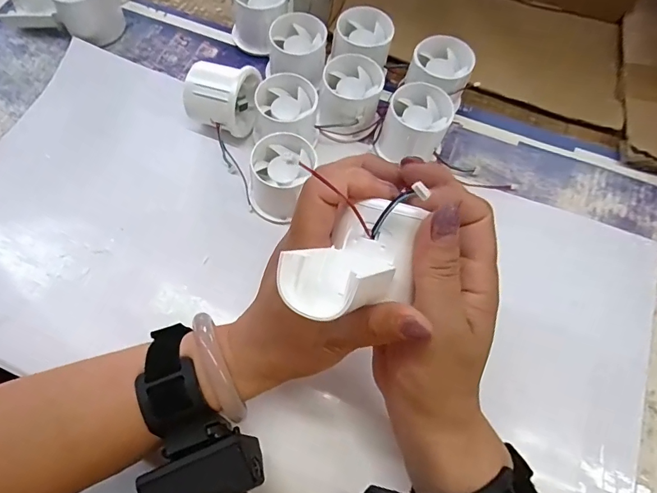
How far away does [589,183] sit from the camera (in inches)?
15.54

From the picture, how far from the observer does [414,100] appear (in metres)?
0.369

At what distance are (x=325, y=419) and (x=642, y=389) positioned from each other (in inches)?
8.89

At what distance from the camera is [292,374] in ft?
0.773

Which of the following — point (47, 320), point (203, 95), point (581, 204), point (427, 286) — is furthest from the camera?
point (581, 204)

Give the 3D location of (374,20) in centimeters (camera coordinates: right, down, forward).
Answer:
(4.0, -20.7, 39.8)

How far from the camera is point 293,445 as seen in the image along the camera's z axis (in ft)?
0.952

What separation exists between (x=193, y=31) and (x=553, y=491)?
50.2 centimetres

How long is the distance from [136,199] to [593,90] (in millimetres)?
446

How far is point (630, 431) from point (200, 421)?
11.51 inches

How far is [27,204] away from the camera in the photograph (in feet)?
1.104

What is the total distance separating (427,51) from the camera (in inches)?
15.40

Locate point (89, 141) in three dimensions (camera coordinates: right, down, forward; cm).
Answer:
(-20.0, -8.8, 33.8)

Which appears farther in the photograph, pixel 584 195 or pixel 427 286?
pixel 584 195

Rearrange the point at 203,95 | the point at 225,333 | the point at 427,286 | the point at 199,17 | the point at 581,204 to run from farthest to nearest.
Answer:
the point at 199,17
the point at 581,204
the point at 203,95
the point at 225,333
the point at 427,286

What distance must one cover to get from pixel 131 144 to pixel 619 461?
427 millimetres

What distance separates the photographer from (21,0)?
0.408m

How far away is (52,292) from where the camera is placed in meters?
0.315

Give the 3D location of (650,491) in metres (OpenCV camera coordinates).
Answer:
(0.209, 0.160, 0.303)

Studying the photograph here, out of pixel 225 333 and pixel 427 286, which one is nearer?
pixel 427 286

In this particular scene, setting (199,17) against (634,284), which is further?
(199,17)

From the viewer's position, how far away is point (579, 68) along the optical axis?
1.521 ft
